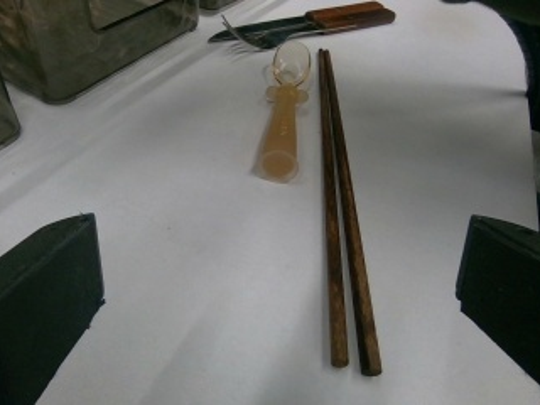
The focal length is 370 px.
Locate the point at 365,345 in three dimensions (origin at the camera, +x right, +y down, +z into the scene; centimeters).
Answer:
(3.5, 5.3, 13.8)

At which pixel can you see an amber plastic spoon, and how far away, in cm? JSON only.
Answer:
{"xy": [280, 127], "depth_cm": 20.1}

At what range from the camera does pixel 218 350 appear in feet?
0.432

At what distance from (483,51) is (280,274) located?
1.117 ft

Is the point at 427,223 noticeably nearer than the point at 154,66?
Yes

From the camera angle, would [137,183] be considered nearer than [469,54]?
Yes

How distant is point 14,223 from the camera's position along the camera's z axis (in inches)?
5.82

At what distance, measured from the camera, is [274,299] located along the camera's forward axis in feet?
0.491

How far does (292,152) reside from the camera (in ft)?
0.619

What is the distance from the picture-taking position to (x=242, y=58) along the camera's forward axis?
0.275 m

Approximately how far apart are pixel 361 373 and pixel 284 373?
1.14 inches

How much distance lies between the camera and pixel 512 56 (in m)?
0.370

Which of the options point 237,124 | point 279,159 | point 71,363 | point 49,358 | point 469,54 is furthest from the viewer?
point 469,54

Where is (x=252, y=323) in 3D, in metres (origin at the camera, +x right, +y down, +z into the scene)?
(-0.007, 0.047, 0.141)

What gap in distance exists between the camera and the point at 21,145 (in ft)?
0.580

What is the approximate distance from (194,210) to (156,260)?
0.106ft

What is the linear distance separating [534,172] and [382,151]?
0.332 feet

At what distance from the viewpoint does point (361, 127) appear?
0.798 feet
